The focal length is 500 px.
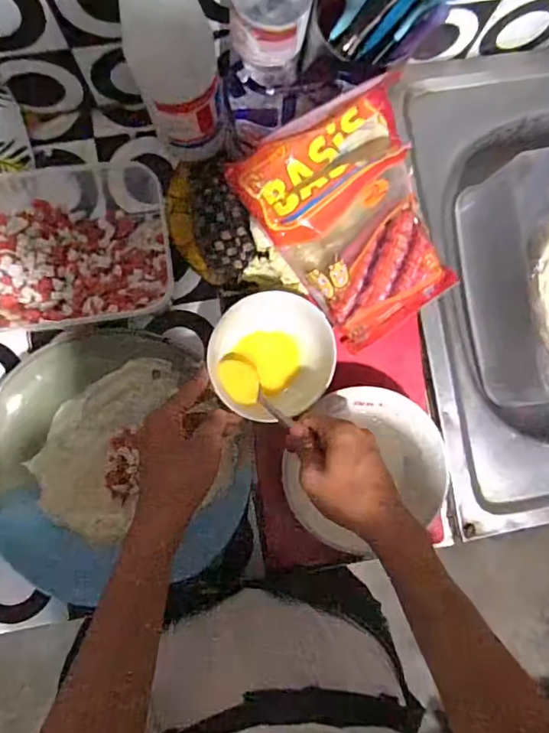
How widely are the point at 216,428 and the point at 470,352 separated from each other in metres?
0.38

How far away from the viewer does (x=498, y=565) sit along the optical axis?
1.37 m

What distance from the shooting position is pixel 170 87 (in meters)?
0.42

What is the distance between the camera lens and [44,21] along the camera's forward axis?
0.40 metres

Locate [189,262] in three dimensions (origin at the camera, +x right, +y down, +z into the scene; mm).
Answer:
(-88, -108, 523)

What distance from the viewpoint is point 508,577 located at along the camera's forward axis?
1.36 m

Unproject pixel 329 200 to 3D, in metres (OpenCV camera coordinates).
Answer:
(0.046, -0.141, 0.429)

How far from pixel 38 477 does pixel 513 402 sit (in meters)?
0.53

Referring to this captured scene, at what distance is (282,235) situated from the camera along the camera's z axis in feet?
1.47

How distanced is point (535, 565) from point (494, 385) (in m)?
0.99

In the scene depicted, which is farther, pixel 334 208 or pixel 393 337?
pixel 393 337

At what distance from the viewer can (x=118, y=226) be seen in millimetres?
516

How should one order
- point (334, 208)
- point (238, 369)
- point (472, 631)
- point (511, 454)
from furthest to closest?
1. point (511, 454)
2. point (238, 369)
3. point (334, 208)
4. point (472, 631)

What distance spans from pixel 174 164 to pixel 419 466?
1.302 feet

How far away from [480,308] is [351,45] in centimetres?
35.9

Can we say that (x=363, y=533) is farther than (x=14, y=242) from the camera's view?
No

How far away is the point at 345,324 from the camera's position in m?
0.50

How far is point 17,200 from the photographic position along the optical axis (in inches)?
20.09

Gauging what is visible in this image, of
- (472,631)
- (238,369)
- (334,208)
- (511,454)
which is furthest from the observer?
(511,454)

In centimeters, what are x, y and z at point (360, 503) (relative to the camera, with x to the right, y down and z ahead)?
(6.4, 10.1, 37.4)

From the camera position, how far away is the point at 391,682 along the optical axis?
403 mm

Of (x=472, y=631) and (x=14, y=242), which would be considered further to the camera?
(x=14, y=242)

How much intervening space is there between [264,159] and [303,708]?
16.38 inches
